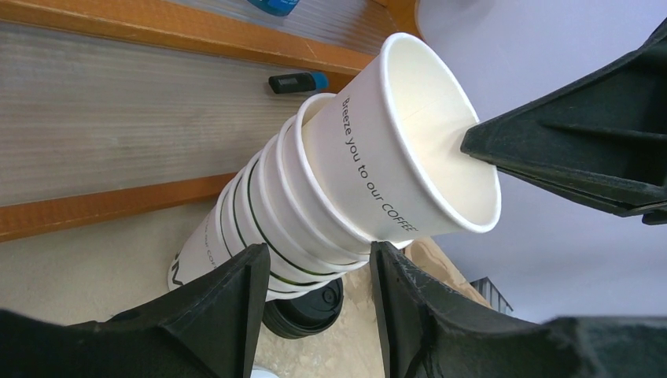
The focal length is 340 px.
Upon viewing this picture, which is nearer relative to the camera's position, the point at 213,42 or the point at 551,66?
the point at 213,42

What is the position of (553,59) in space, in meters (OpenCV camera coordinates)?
(0.264, -0.163, 0.410)

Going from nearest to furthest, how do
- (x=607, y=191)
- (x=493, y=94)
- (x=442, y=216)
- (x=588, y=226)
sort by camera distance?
1. (x=442, y=216)
2. (x=607, y=191)
3. (x=493, y=94)
4. (x=588, y=226)

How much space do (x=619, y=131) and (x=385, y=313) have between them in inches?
4.85

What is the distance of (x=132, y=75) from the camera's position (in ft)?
1.035

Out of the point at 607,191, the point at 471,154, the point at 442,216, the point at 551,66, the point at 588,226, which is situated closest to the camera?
the point at 442,216

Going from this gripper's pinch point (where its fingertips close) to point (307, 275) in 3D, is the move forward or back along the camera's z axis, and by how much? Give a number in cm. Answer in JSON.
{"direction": "forward", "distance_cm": 2.5}

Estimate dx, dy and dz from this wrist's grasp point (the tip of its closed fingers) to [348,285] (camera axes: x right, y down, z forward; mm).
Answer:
(20, 86, 256)

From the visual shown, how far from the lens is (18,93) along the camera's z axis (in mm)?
247

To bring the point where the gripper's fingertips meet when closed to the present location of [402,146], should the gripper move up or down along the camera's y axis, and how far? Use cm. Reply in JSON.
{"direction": "up", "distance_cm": 3.9}

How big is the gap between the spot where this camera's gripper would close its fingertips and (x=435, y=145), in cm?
8.1

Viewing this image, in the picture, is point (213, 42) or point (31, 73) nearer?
point (213, 42)

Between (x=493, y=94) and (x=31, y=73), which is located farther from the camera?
(x=493, y=94)

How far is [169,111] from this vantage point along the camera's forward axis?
32.8cm

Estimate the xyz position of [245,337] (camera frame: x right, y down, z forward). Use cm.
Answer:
(-3.0, 4.7, 10.9)

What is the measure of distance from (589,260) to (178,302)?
653 mm

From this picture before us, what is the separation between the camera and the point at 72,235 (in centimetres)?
23.5

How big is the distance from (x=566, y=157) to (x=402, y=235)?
0.084 m

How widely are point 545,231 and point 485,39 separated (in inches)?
12.68

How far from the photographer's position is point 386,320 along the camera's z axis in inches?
4.65

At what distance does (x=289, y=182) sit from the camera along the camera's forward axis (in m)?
0.145

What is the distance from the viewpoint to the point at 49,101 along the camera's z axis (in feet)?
0.850

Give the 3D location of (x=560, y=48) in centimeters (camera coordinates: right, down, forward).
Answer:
(26.6, -17.2, 40.1)

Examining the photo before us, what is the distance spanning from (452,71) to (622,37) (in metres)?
0.183

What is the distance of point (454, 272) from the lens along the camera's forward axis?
1.520 ft

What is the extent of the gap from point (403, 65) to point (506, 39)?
0.348 meters

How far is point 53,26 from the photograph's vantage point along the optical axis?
13.5 centimetres
